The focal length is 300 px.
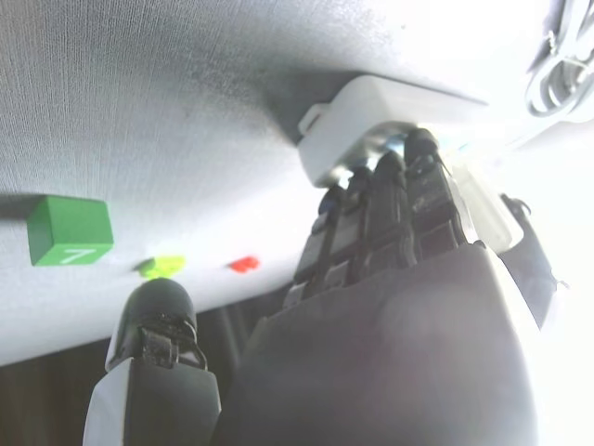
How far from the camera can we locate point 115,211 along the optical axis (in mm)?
185

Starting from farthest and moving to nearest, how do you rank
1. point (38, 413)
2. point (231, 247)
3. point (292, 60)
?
1. point (38, 413)
2. point (231, 247)
3. point (292, 60)

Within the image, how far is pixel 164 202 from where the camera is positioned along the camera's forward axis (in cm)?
19.9

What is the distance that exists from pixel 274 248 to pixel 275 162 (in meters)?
0.246

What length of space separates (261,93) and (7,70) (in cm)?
9.0

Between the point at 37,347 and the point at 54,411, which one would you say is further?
the point at 54,411

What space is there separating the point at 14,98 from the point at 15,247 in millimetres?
121

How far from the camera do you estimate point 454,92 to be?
218 mm

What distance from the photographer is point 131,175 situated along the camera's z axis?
160 millimetres

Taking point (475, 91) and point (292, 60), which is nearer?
point (292, 60)

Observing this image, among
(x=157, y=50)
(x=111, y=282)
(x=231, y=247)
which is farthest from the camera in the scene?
(x=231, y=247)

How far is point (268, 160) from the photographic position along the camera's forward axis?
0.205 metres

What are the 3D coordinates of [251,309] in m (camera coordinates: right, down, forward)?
(-0.184, 0.228, 0.876)

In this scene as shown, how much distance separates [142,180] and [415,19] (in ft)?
0.531

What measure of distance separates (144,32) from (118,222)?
0.139 m

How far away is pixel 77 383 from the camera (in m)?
0.528

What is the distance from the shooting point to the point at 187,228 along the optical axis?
25.1cm

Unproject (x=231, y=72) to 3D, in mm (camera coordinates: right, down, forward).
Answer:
(-35, -67, 126)

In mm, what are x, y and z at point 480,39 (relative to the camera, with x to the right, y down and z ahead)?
(96, -111, 172)

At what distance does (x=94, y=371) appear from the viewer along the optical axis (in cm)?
55.1

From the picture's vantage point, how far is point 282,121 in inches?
6.73

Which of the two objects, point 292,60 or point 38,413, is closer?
point 292,60

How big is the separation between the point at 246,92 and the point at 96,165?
8.0 cm
